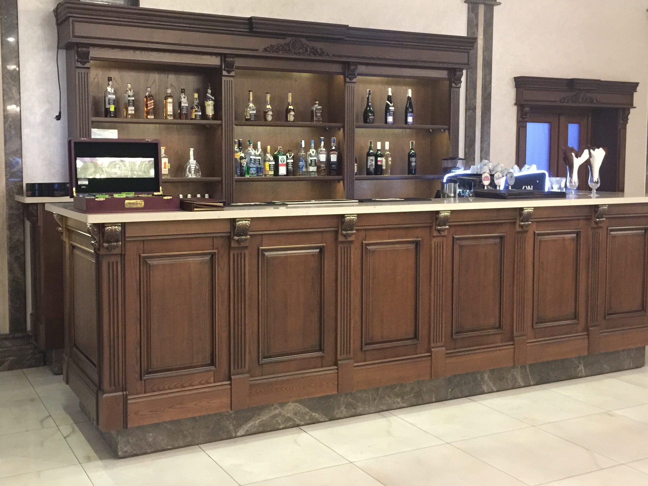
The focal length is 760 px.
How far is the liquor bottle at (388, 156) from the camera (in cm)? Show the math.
Edge pixels: (387, 141), (387, 175)
Physical span ≈ 30.5 cm
Span in pixels = 175 - 141 = 34 px
Depth = focal length * physical span / span in pixels = 760 * 30.5 / 34 = 681.8 cm
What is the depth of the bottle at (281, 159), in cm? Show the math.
Edge pixels: (279, 146), (281, 176)
Physical span ≈ 24.4 cm
Span in pixels = sqrt((281 - 279)^2 + (176 - 146)^2) = 30 px
Depth = focal length * physical span / span in pixels = 760 * 24.4 / 30 = 618.1 cm
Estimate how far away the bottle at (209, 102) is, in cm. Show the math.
Edge pixels: (210, 83), (210, 119)
Physical span ≈ 28.0 cm
Span in pixels = 119 - 83 = 36 px
Depth = focal length * physical span / span in pixels = 760 * 28.0 / 36 = 591.1 cm
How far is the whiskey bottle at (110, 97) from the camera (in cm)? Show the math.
Edge pixels: (110, 76), (110, 117)
Physical span ≈ 30.2 cm
Span in pixels = 117 - 76 = 41 px
Depth = focal length * physical span / span in pixels = 760 * 30.2 / 41 = 559.8 cm
